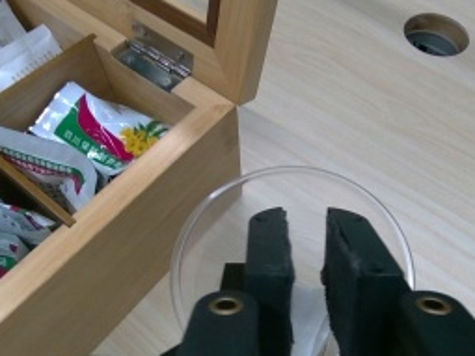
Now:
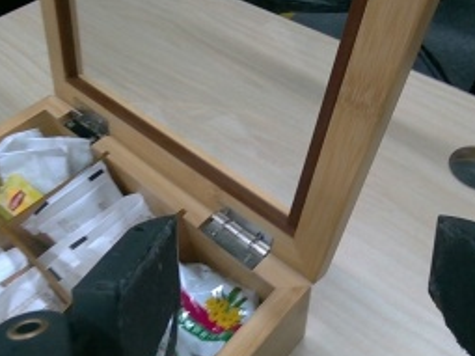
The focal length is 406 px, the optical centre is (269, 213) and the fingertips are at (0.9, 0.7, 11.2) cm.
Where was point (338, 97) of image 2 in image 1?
out of view
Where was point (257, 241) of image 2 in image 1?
[178, 64]
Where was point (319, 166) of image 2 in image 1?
out of view
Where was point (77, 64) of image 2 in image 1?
out of view
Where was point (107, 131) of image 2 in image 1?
out of view
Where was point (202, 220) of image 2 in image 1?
[115, 44]
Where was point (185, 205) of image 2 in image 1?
[95, 31]
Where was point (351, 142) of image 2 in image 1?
out of view
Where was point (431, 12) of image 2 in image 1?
out of view
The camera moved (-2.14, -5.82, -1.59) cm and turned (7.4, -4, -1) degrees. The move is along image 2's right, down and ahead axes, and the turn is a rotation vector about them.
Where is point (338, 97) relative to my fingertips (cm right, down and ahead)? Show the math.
Same point in image 1: out of view, so can't triangulate
Depth: about 14.5 cm
Right of the camera = (x - centre x) * depth / focal length = (338 - 269) * 14.5 / 406 = 2.5 cm
Down from the camera = (y - centre y) * depth / focal length = (97 - 213) * 14.5 / 406 = -4.1 cm
Offset = (right, down, depth) - fingertips = (2.5, -4.1, 14.5) - (0.9, 0.7, 11.2) = (1.6, -4.8, 3.3) cm
Would closing now pinch that exact spot? no
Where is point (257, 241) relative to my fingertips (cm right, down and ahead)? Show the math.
Same point in image 1: (178, 64)
Lens distortion: small
With the camera's turn undone = (178, 64) rotated by (-7.4, 4, 1) degrees = (212, 121)
Shift in y = 121 - 241 = -120 px
Pixels from centre = 121 - 213 = -92 px
Depth = (focal length * move down - pixels from centre * move ahead) / shift = (406 * (-5.82) - (-92) * (-1.59)) / (-120) = (-2362.92 - 146.28) / (-120) = -2509.2 / (-120) = 20.9 cm
Right of the camera = (x - centre x) * depth / focal length = (257 - 269) * 20.9 / 406 = -0.6 cm
Down from the camera = (y - centre y) * depth / focal length = (241 - 213) * 20.9 / 406 = 1.4 cm
Offset = (right, down, depth) - fingertips = (-0.6, 1.4, 20.9) - (0.9, 0.7, 11.2) = (-1.5, 0.7, 9.7) cm
Would closing now pinch that exact spot? no
